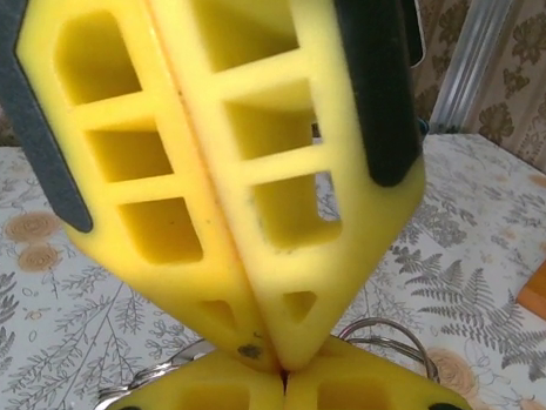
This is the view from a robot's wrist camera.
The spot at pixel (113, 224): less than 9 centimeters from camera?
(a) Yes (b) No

a

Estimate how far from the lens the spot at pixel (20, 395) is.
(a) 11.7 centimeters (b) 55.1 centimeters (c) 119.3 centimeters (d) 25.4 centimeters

d

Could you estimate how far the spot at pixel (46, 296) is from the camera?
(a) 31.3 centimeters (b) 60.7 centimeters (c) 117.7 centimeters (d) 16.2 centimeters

a

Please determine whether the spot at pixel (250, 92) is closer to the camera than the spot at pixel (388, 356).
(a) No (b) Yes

b

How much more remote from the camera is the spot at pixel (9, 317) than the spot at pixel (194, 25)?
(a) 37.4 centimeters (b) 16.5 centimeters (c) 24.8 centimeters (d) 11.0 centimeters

c

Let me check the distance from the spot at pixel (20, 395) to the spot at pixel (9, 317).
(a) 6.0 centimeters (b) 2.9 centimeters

a

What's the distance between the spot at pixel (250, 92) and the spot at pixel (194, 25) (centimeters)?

0.9 centimeters

